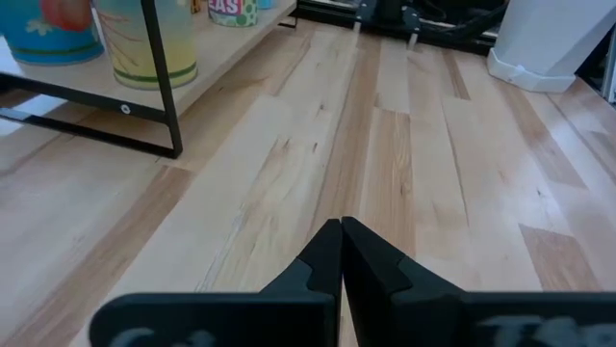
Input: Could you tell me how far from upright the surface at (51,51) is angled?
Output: approx. 2°
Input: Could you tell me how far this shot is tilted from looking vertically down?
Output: approx. 49°
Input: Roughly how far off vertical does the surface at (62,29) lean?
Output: approx. 2°
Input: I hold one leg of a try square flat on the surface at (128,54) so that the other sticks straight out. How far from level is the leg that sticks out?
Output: approx. 3°
